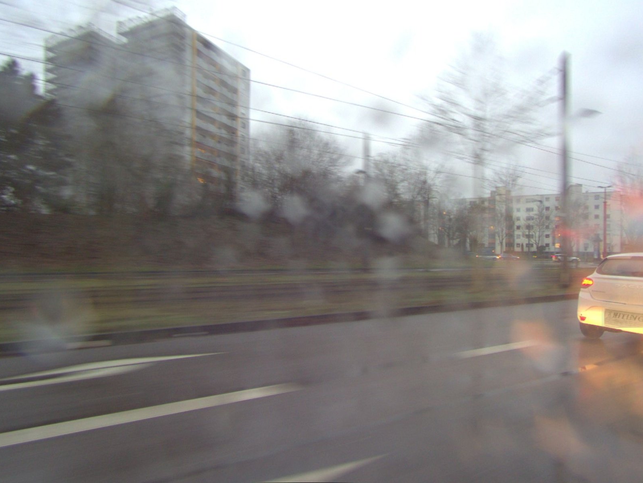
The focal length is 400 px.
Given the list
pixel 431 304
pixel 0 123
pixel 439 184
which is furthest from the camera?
pixel 439 184

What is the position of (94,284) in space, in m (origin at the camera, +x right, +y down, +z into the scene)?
(-6.70, 1.22, 11.43)

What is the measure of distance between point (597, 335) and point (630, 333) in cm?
39

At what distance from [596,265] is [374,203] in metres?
44.9

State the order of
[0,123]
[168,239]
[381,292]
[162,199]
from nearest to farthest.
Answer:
[381,292]
[0,123]
[168,239]
[162,199]

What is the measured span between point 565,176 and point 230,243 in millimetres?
25334

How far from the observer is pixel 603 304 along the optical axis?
5955 mm

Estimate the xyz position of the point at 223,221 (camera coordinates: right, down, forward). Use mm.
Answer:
(-9294, -1809, 37103)

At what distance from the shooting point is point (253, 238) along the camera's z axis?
36366 mm

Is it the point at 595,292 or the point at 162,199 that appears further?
the point at 162,199

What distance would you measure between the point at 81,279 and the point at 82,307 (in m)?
7.83

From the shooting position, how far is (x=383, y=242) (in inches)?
1799

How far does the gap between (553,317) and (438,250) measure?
1739 inches

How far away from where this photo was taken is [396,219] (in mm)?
52320

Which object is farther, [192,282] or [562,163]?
[562,163]

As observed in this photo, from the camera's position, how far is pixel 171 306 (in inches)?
313

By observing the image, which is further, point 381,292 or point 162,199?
point 162,199

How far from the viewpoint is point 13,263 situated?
22.4 meters

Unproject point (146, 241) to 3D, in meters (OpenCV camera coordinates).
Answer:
(-12.96, 0.00, 28.77)

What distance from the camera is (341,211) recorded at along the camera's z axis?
49.8 m

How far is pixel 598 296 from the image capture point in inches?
237

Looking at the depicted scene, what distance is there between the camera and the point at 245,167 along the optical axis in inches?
1259

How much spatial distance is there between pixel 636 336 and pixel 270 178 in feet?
104
